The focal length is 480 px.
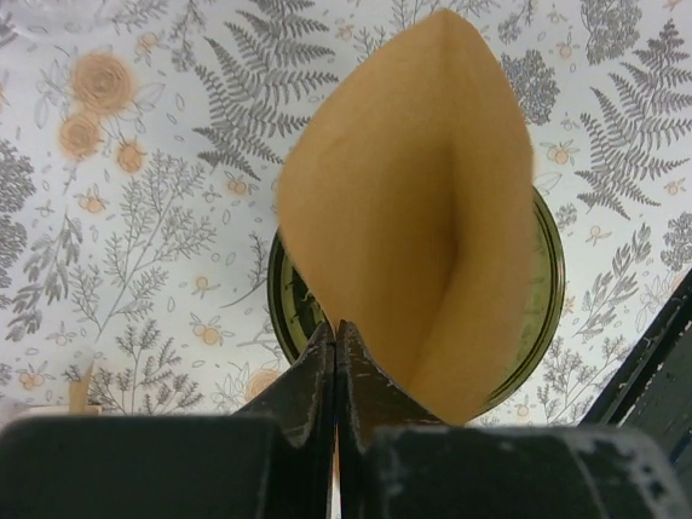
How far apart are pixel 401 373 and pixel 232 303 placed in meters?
0.236

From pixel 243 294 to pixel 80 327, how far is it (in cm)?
12.7

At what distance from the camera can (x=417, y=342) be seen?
0.523 feet

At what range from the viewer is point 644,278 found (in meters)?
0.392

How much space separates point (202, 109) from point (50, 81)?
0.111 meters

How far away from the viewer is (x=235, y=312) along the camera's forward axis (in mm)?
367

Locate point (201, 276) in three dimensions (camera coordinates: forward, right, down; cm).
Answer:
(36.3, -11.1, 1.3)

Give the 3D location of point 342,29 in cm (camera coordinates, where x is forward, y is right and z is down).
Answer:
(35.8, -0.2, -17.2)

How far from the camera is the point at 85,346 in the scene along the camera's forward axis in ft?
1.180

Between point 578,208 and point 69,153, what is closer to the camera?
point 69,153

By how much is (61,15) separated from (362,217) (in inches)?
13.02

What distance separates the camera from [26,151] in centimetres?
34.6

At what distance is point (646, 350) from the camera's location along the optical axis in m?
0.398

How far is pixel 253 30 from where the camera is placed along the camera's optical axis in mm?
353

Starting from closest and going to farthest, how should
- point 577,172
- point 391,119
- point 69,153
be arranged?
1. point 391,119
2. point 69,153
3. point 577,172

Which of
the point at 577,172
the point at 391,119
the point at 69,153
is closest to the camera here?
the point at 391,119

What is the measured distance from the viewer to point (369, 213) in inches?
5.76

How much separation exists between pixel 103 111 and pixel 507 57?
308 mm

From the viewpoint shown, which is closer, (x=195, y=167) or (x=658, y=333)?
(x=195, y=167)

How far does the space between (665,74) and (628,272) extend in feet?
0.527

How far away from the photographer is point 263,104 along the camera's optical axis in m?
0.357

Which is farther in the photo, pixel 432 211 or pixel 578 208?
pixel 578 208

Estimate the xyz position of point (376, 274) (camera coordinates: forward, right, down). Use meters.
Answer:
(0.149, 0.010, 0.005)
